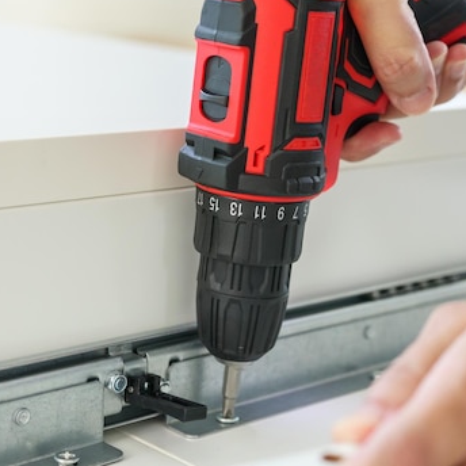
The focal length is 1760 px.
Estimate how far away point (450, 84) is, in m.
0.788
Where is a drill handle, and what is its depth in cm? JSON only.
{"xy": [451, 16], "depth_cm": 76.9}
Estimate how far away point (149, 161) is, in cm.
68.6
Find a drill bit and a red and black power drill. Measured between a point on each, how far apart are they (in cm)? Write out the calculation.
Drill bit: pixel (230, 390), depth ≈ 70.8 cm
Red and black power drill: pixel (305, 98), depth ≈ 66.9 cm
Offset across the image ≈ 11.9 cm
Depth offset = 70.8 - 66.9 = 3.9 cm
Straight-line distance = sqrt(offset across the image^2 + depth offset^2) = sqrt(11.9^2 + 3.9^2) = 12.5 cm
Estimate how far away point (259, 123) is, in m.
0.662
